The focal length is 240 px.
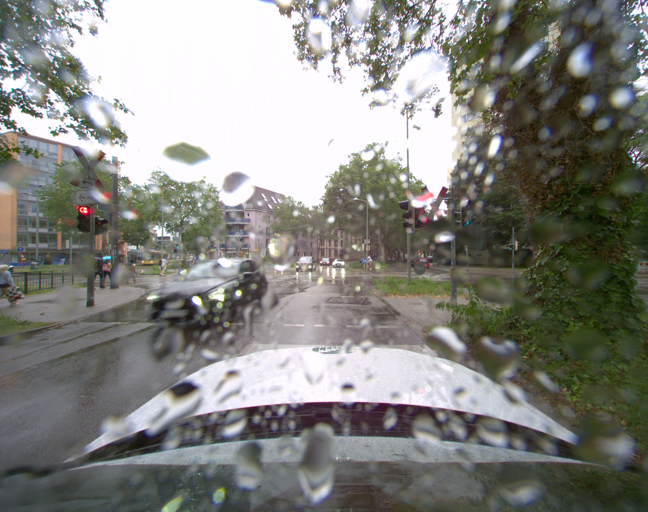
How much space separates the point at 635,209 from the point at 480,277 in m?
27.4

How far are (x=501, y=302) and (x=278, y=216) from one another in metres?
58.1

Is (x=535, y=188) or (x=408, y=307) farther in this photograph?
(x=535, y=188)

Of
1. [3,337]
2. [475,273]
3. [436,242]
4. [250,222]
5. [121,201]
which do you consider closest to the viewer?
[3,337]

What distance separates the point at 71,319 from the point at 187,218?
129 ft

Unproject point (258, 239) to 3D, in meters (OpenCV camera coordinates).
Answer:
(-15.69, -3.27, 54.21)

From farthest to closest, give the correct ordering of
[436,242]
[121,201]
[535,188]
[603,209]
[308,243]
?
[308,243] → [436,242] → [535,188] → [603,209] → [121,201]

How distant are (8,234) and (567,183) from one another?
81348 mm

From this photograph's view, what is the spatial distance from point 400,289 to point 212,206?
119ft

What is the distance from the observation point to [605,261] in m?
22.0

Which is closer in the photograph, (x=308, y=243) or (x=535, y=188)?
(x=535, y=188)

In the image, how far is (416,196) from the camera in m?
7.15

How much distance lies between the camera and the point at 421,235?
7.24m

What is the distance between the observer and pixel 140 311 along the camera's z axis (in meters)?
6.87

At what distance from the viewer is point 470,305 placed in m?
7.26

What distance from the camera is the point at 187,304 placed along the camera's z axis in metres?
5.47

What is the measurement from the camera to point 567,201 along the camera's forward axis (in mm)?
24371

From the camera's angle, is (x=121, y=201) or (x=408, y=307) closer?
(x=408, y=307)

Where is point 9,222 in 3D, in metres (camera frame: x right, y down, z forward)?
(-55.82, -5.59, 42.41)

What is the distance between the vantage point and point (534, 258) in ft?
126

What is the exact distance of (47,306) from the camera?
788 centimetres

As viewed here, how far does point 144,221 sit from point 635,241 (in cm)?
6231

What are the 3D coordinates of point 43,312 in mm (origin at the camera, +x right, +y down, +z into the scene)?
(-8268, 1644, 7025)
